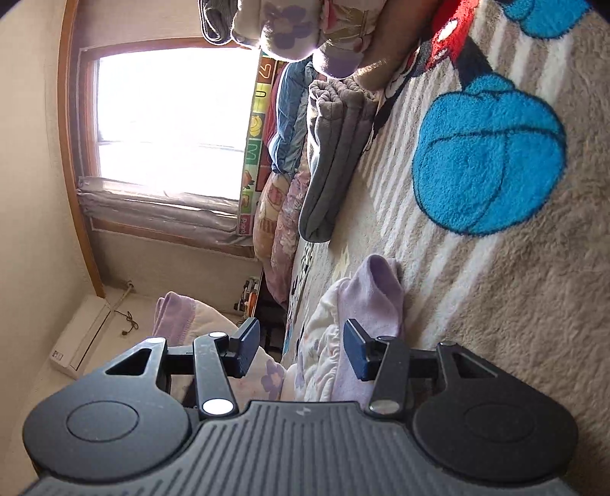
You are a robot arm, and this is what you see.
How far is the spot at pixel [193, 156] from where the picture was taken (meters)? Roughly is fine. I'd estimate 1.67m.
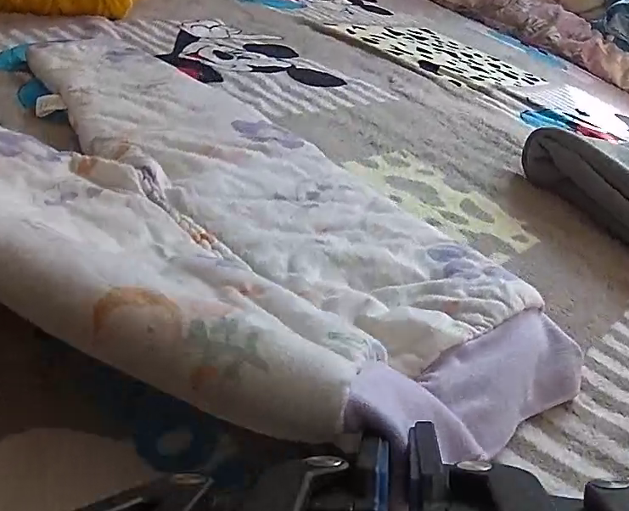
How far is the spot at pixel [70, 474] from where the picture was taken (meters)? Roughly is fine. I'd estimate 0.19m.
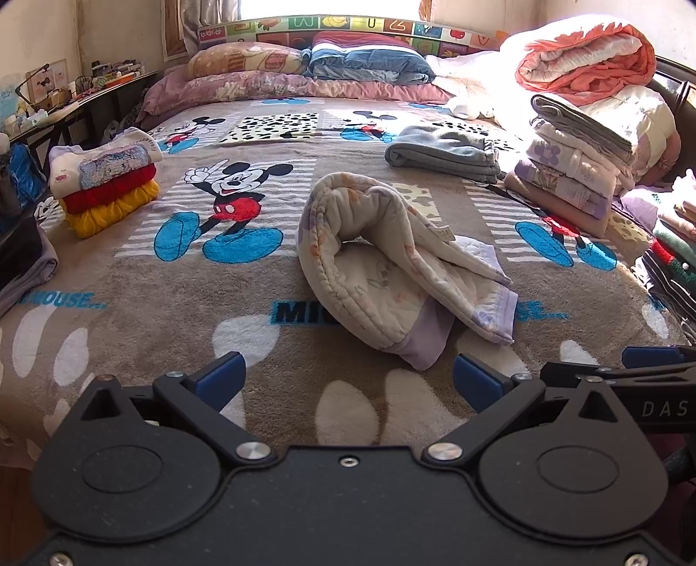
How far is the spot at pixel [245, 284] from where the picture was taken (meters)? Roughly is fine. I'd estimate 0.37m.
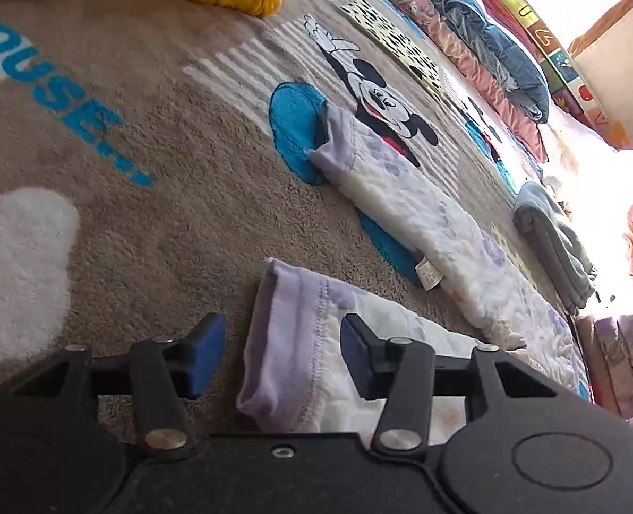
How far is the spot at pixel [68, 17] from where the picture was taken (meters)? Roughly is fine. I'd estimate 0.19m.
